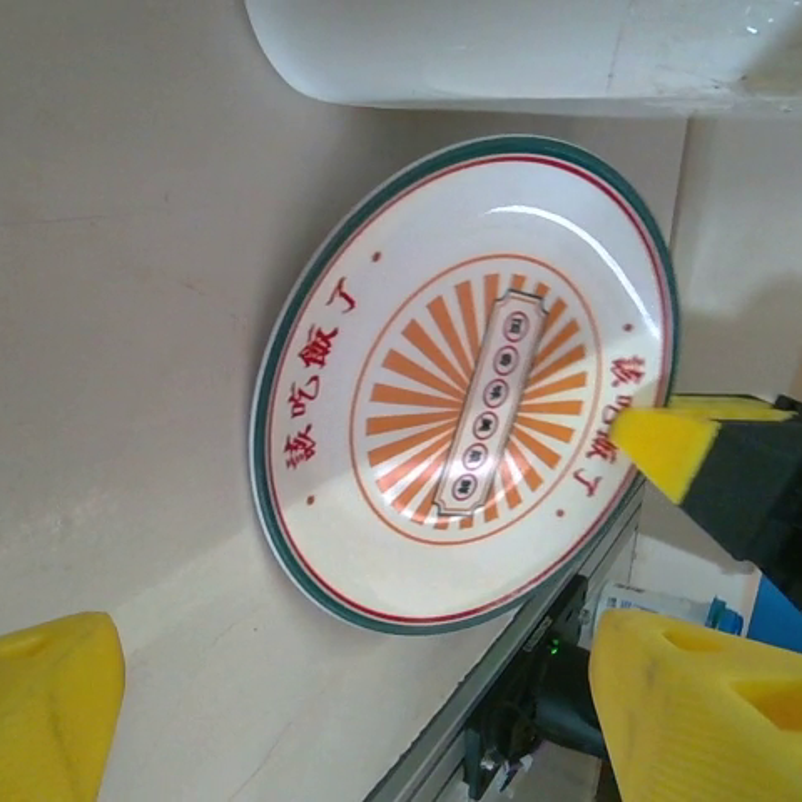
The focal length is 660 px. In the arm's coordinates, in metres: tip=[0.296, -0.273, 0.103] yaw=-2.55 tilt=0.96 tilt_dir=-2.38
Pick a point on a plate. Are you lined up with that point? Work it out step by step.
Plate: pixel (465, 338)
Where the gripper would land, going straight down: (35, 498)
Gap right in the picture: about 0.146 m
Gap up in the picture: about 0.011 m
Picture right, in the arm's axes = (cos(yaw), sin(yaw)) = (cos(-2.55), sin(-2.55)) = (-0.830, -0.558)
Picture up, in the arm's axes = (-sin(yaw), cos(yaw)) = (0.558, -0.830)
Move = gap right * picture right + gap up * picture up = 0.146 * (-0.830, -0.558) + 0.011 * (0.558, -0.830) = (-0.115, -0.091) m
Target = tip + move = (0.296, -0.273) + (-0.115, -0.091) = (0.181, -0.364) m
Length of the move = sqrt((-0.115)^2 + (-0.091)^2) = 0.147 m
Lined up (within 0.02 m)? 0.147 >= 0.02, so no
